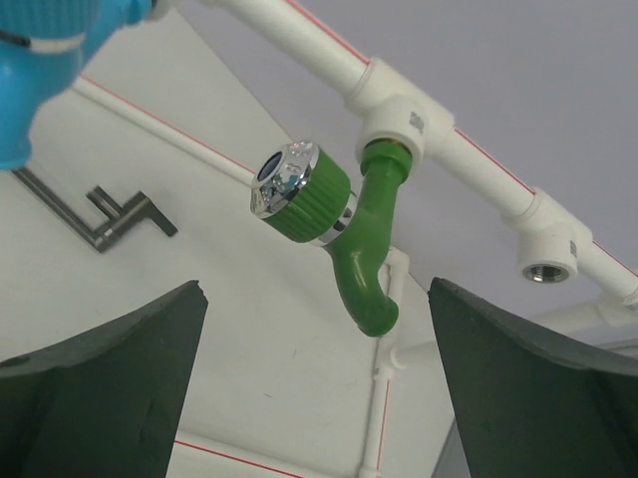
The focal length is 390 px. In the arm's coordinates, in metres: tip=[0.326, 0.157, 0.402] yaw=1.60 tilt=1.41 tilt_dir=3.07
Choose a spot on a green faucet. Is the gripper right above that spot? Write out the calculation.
Green faucet: pixel (302, 194)
Where the gripper would land: (143, 395)
Error right in the picture ~ -0.001 m
Error up in the picture ~ 0.051 m
Picture right, in the arm's axes = (cos(yaw), sin(yaw)) = (cos(1.60), sin(1.60)) = (-0.029, 1.000)
Picture up, in the arm's axes = (-sin(yaw), cos(yaw)) = (-1.000, -0.029)
Move = error right * picture right + error up * picture up = -0.001 * (-0.029, 1.000) + 0.051 * (-1.000, -0.029) = (-0.051, -0.002) m
New position = tip + move = (0.326, 0.157) + (-0.051, -0.002) = (0.275, 0.155) m
Length of the move = sqrt((-0.051)**2 + (-0.002)**2) = 0.051 m
Lined up (within 0.02 m)? 0.051 >= 0.02, so no
